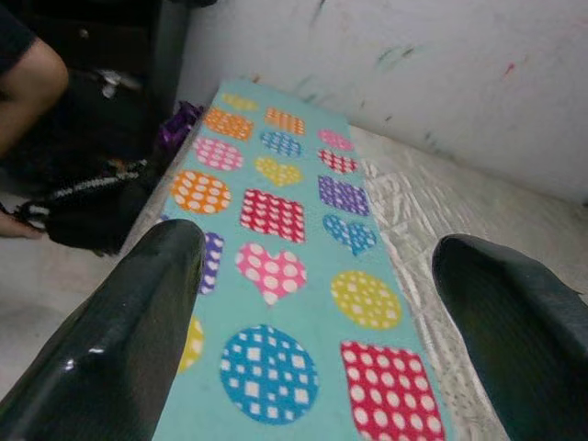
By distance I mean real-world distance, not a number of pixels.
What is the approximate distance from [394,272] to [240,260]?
323 millimetres

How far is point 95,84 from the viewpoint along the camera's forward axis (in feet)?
3.18

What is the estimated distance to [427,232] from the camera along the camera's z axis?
0.94 m

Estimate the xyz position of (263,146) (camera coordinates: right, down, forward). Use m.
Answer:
(-0.093, -0.191, 0.975)

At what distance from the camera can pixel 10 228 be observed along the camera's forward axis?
0.93m

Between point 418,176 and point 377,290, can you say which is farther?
point 418,176

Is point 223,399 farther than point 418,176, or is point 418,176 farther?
point 418,176

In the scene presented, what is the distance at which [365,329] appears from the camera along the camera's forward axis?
601 mm

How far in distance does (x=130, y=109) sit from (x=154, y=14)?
26.7cm

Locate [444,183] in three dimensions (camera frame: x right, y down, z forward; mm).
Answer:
(500, -125, 1287)

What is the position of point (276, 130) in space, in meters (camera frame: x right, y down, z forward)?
(-0.066, -0.256, 1.081)

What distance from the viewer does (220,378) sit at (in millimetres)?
447

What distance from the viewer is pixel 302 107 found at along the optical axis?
1.31m

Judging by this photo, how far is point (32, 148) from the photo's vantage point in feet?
3.19

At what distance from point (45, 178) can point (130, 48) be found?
42.0cm

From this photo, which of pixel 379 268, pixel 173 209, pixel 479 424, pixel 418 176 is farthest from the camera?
pixel 418 176

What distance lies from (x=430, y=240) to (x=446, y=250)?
87.0 centimetres

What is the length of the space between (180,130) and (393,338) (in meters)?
0.91

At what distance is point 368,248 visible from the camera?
79.2 centimetres

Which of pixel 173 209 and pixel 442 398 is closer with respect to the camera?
pixel 442 398

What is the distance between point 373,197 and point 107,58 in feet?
2.51

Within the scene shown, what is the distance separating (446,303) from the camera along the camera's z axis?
98 millimetres

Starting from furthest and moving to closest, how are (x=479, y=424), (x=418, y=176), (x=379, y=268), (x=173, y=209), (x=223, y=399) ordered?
(x=418, y=176) → (x=379, y=268) → (x=173, y=209) → (x=479, y=424) → (x=223, y=399)
